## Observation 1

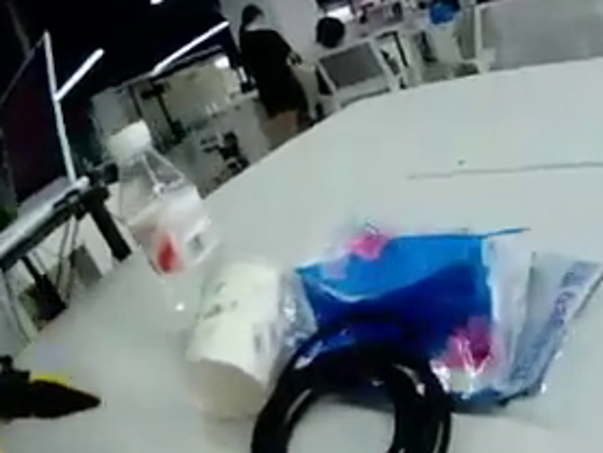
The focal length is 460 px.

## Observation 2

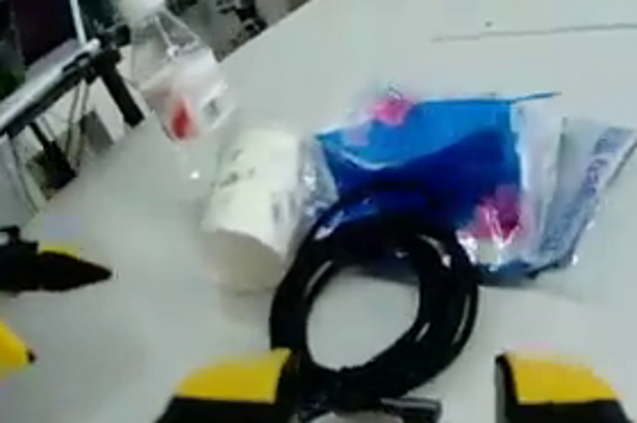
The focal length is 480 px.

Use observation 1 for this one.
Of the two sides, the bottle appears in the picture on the left.
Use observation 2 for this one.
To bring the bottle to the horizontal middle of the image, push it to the right.
